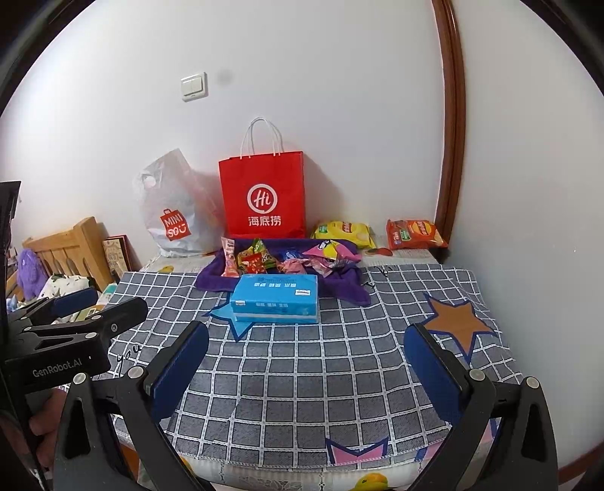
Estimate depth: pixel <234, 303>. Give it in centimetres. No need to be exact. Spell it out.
Forty centimetres
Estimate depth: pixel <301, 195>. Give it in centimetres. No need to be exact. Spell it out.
Sixty-one centimetres
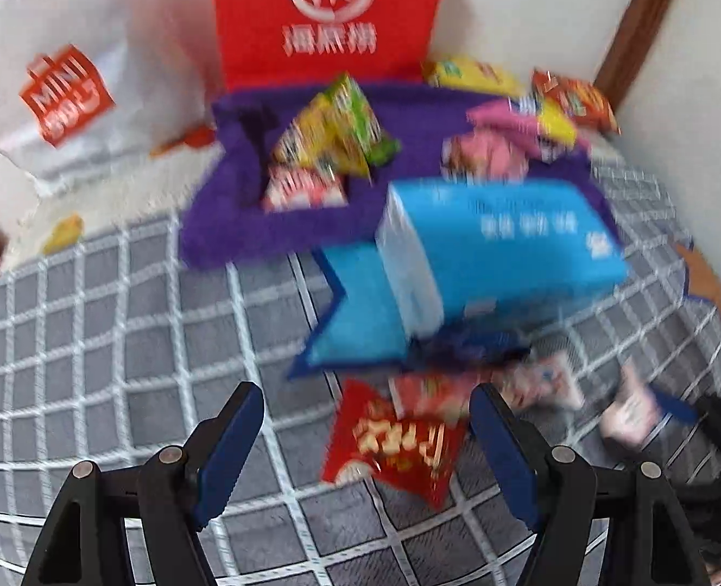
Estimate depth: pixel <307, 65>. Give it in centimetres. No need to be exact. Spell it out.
Twenty-nine centimetres
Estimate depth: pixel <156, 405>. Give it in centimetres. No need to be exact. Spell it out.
Sixteen centimetres
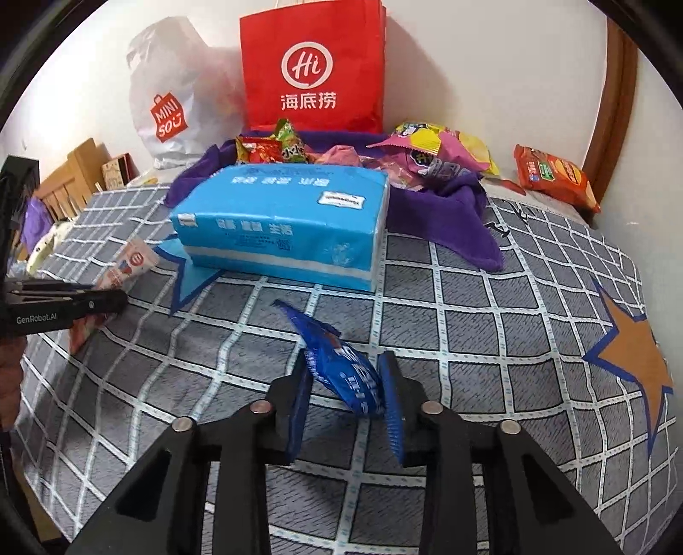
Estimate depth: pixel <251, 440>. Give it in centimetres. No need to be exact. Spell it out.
Six centimetres
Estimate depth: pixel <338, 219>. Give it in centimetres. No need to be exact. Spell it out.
Fourteen centimetres
